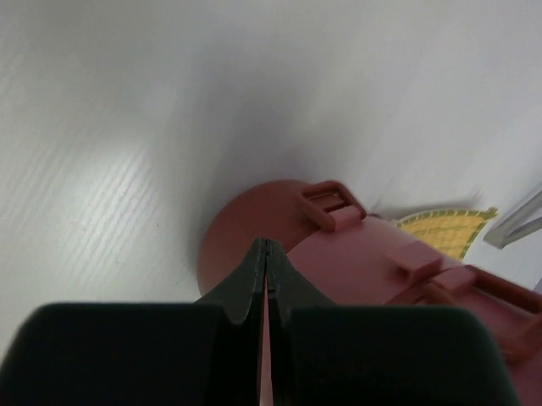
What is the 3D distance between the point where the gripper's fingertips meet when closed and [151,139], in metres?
0.123

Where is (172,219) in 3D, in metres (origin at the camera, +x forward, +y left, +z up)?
(0.248, 0.075, -0.010)

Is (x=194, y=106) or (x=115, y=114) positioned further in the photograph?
(x=194, y=106)

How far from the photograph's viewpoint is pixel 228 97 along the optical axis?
0.233 m

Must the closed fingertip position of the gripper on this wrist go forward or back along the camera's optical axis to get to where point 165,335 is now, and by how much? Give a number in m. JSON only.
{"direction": "back", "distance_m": 0.117}

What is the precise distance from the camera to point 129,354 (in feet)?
0.102

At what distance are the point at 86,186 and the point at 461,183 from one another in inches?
16.52

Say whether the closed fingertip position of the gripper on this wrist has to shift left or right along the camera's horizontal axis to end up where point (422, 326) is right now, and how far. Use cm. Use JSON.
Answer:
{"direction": "right", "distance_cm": 1.7}

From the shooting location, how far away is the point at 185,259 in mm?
267

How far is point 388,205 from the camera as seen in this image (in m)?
0.366

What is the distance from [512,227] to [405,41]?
16.03 inches

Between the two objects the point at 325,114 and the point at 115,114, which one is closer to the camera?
the point at 115,114

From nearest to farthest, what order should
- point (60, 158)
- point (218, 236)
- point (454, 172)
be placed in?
1. point (60, 158)
2. point (218, 236)
3. point (454, 172)

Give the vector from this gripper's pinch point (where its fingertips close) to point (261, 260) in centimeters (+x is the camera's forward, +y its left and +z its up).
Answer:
(-3.3, 0.2, 0.0)

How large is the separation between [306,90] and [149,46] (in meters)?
0.119

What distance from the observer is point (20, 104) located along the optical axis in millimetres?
178

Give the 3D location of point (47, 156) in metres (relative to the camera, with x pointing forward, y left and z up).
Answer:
(0.193, 0.133, 0.030)

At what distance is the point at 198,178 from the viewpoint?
0.245 metres

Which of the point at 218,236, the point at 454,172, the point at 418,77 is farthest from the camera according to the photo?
the point at 454,172

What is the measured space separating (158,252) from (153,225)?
0.024 metres

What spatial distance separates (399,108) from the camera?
0.318 metres

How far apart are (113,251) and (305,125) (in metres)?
0.176

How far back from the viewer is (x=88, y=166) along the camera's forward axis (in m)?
0.206

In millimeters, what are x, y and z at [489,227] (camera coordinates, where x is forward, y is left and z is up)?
(511, -339, -33)

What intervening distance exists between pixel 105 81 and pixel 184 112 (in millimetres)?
50

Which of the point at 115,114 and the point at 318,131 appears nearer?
the point at 115,114

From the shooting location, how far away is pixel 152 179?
0.229 metres
